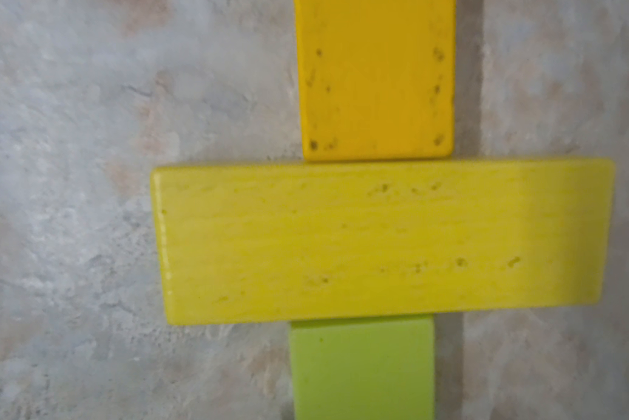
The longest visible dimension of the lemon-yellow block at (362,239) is 9.2 cm.
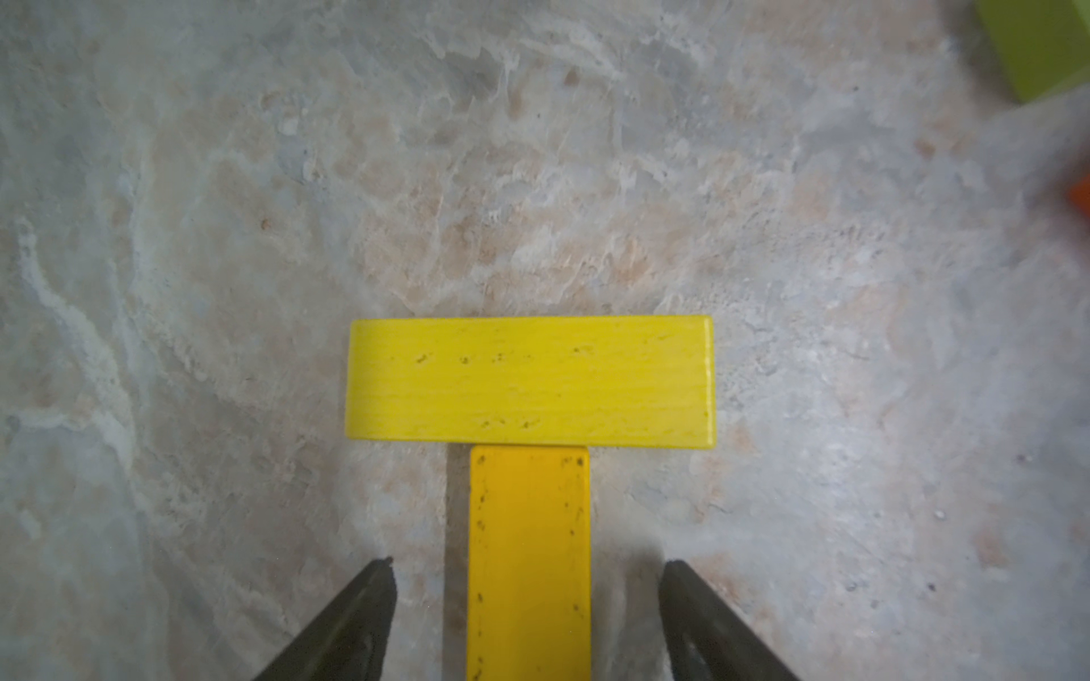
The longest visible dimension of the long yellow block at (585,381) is 8.7 cm.
